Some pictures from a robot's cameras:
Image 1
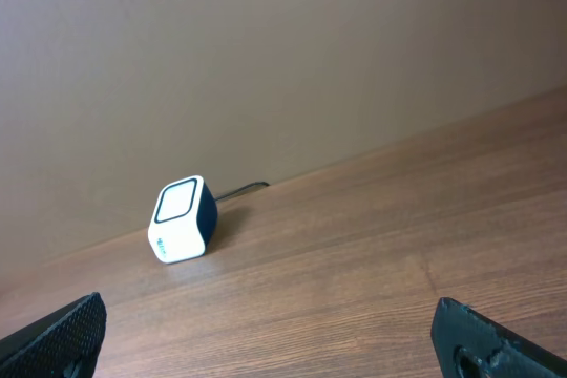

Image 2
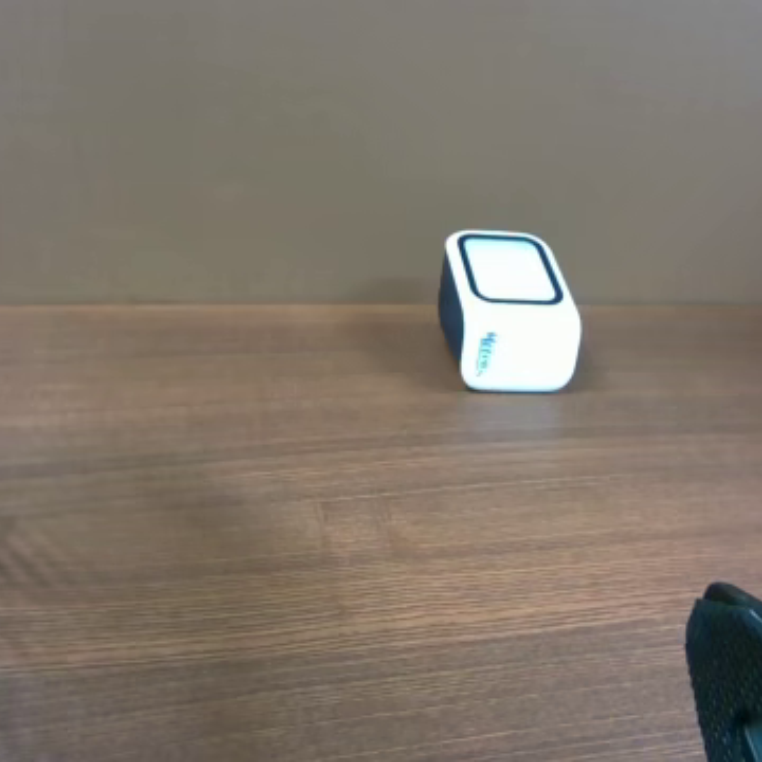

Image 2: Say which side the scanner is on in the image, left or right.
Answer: Right.
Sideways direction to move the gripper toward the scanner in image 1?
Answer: Left.
